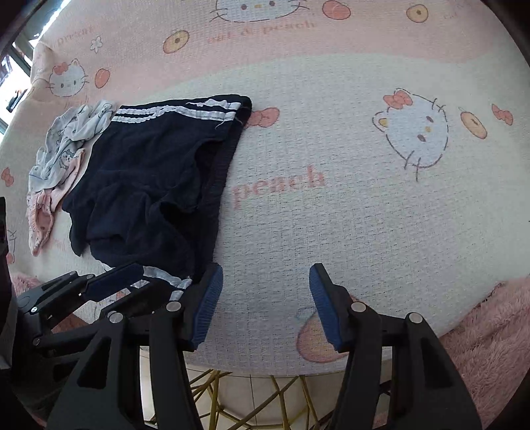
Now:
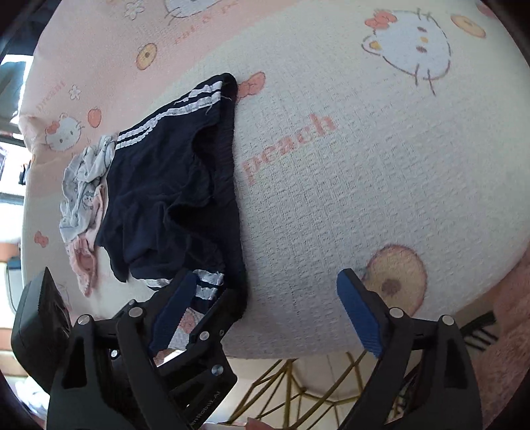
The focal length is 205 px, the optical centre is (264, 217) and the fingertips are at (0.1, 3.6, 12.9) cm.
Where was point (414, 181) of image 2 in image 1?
[376, 247]
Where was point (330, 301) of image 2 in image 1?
[280, 327]
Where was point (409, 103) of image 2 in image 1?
[393, 182]
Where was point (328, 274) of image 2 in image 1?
[284, 304]
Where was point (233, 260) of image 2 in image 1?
[203, 270]
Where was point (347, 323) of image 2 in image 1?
[291, 348]
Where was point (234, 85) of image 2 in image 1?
[248, 110]
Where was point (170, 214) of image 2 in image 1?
[161, 209]
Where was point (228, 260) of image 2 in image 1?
[199, 269]
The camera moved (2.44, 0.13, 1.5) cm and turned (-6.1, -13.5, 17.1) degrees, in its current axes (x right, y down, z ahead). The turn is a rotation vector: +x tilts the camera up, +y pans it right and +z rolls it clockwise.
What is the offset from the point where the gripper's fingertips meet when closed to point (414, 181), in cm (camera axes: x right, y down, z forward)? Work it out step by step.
In image 1: (376, 247)
Lens distortion: too large to triangulate
Depth by eye ≈ 11.2 cm
Right of the camera ≈ 10.4 cm
Down from the camera ≈ -2.5 cm
From the fingertips = (right, down, depth) − fingertips = (10.4, -2.5, 11.2) − (0.1, 3.6, 12.9) = (10.3, -6.1, -1.7) cm
Would closing now pinch that exact spot? no
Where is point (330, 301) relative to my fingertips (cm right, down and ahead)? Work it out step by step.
In image 1: (280, 327)
Lens distortion: large, but it has little effect on this depth
With the camera's turn undone = (280, 327) rotated by (6.1, 13.5, -17.1) degrees = (357, 290)
Disparity in x = 357 − 330 = 27 px
Pixels from centre = 357 − 264 = 93 px
Depth = (focal length × move right − pixels from centre × move ahead) / disparity = (205 × 2.44 − 93 × 1.5) / 27 = (500.2 − 139.5) / 27 = 360.7 / 27 = 13.4 cm
Right of the camera ≈ 4.8 cm
Down from the camera ≈ 6.0 cm
From the fingertips = (right, down, depth) − fingertips = (4.8, 6.0, 13.4) − (0.1, 3.6, 12.9) = (4.7, 2.4, 0.5) cm
Would closing now pinch that exact spot? no
